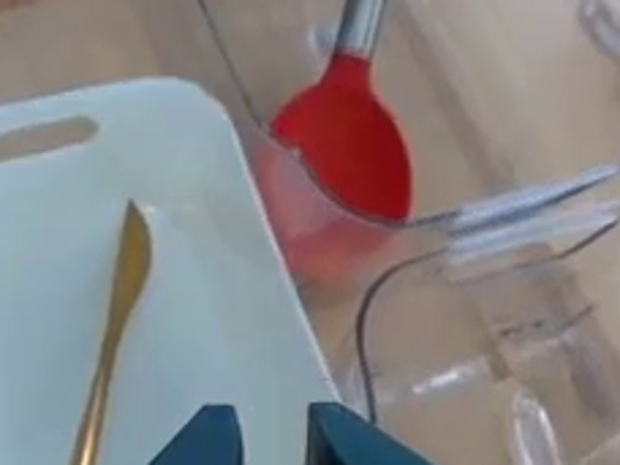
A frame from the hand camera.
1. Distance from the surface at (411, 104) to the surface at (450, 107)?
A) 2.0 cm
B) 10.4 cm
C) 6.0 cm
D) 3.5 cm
A
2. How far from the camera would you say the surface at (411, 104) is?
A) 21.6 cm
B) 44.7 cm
B
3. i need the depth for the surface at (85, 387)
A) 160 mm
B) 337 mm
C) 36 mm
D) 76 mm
B
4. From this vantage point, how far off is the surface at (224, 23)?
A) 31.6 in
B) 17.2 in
B
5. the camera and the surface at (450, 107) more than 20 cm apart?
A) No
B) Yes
B
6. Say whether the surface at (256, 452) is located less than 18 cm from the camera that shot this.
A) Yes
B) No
B
